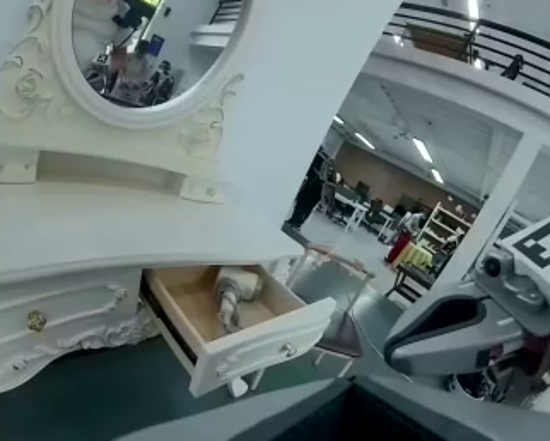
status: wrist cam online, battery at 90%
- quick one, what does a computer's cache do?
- It keeps frequently used data close at hand so it can be accessed faster.
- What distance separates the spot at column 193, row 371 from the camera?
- About 395 mm
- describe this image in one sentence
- A tilted view of an ornate white dressing table with one drawer pulled open, with a robot gripper at the right and a large workspace with desks and people in the background.
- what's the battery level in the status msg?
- The battery is at 90%.
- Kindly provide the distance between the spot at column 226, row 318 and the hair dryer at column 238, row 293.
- About 103 mm
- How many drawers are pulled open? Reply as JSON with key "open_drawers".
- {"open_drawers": 1}
